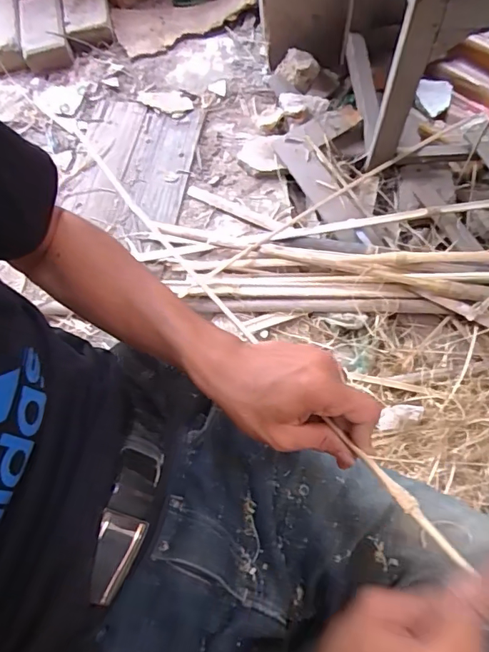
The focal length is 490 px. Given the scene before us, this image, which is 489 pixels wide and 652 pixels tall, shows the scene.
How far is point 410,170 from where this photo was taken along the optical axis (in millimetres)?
1021

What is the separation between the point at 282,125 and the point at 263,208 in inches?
8.55

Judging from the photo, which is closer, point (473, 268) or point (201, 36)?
point (473, 268)

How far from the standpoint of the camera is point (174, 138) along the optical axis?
3.723 ft

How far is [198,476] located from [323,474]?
11.7cm

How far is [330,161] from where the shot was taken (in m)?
1.034

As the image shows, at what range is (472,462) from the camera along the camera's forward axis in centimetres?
78.5

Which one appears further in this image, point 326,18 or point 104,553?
point 326,18

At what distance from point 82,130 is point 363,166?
65.2 centimetres

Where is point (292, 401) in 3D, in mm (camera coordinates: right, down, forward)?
(35, 55, 349)

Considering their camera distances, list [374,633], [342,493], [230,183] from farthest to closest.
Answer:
[230,183] → [342,493] → [374,633]

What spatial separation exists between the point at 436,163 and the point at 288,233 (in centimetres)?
35.7

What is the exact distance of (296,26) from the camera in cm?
123.0

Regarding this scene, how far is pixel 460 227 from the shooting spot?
94.3cm

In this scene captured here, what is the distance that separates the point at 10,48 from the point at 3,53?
21mm

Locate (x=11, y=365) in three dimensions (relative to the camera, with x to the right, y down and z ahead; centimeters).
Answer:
(-15.4, 2.7, 33.2)

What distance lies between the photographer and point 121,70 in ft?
4.048

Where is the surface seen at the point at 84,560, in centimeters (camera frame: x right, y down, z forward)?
(-12.2, 18.1, 37.5)

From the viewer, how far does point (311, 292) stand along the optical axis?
91.8 cm

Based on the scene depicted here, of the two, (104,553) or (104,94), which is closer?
(104,553)

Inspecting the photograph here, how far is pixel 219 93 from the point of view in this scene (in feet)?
3.878

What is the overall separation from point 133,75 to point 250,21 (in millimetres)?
329

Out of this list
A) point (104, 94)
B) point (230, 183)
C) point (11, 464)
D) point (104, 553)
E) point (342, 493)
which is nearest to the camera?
point (11, 464)
